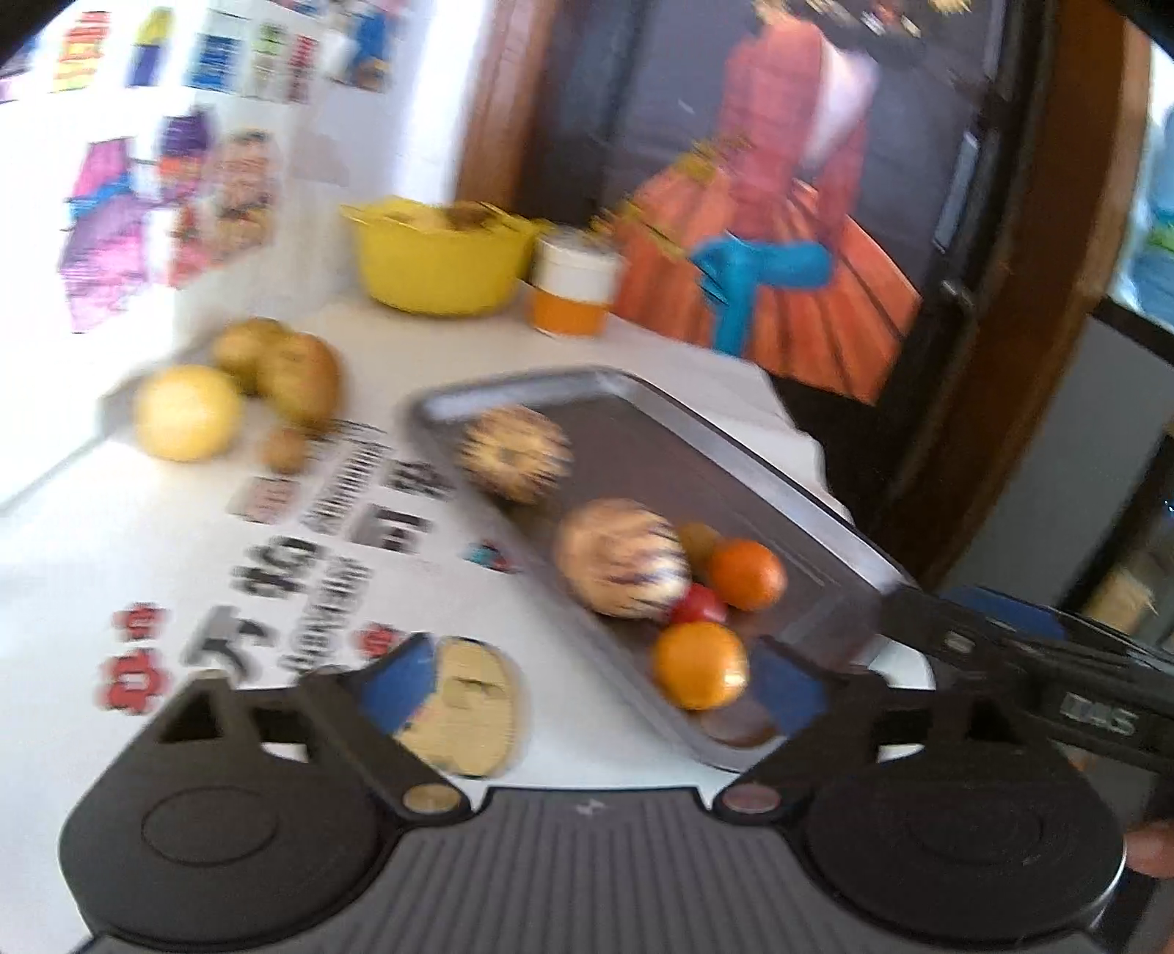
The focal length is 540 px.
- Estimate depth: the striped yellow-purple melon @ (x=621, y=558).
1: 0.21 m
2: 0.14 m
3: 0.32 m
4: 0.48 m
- 1
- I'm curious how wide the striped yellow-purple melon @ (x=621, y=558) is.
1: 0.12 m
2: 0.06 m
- 2
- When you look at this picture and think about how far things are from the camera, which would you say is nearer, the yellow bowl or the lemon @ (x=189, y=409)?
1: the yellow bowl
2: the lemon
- 2
